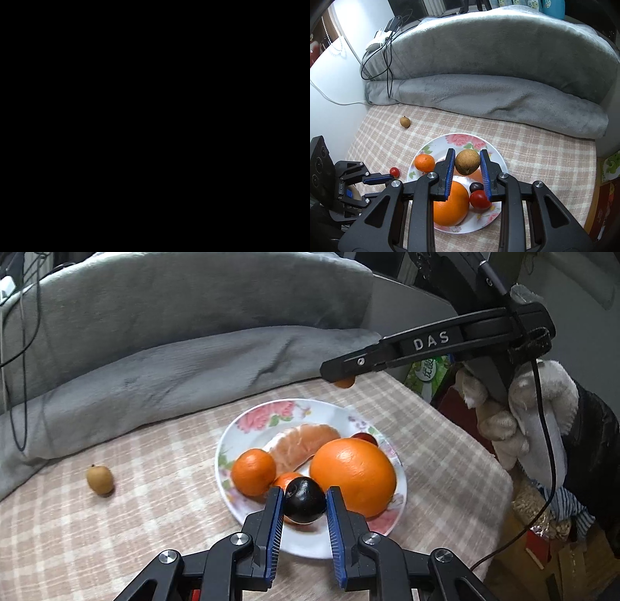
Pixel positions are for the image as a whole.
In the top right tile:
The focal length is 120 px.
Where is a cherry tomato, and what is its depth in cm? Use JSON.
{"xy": [395, 172], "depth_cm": 21.7}
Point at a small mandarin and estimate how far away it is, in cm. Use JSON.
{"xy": [425, 163], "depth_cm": 17.8}
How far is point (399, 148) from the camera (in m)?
0.27
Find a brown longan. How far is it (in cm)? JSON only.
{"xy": [467, 161], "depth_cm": 10.6}
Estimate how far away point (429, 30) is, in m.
0.17
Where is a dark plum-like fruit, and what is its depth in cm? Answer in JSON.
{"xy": [476, 186], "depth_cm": 16.7}
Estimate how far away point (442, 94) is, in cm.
26.8
